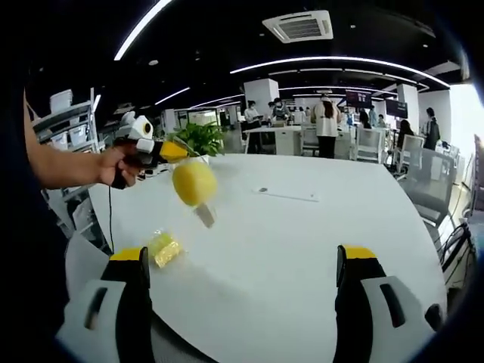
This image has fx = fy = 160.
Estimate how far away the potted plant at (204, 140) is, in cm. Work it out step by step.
Physical size ≈ 22.7 cm
Edge pixels: (192, 123), (216, 155)
Size in pixels = sqrt((216 - 192)^2 + (155 - 123)^2) = 40 px
Depth = focal length * physical size / size in pixels = 160 * 22.7 / 40 = 90.8 cm
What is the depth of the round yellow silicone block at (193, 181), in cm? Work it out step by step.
Physical size ≈ 7.3 cm
Edge pixels: (185, 163), (204, 202)
Size in pixels = sqrt((204 - 185)^2 + (202 - 163)^2) = 43 px
Depth = focal length * physical size / size in pixels = 160 * 7.3 / 43 = 27.2 cm
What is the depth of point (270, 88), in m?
5.032
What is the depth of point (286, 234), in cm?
41.5
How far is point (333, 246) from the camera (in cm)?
33.2
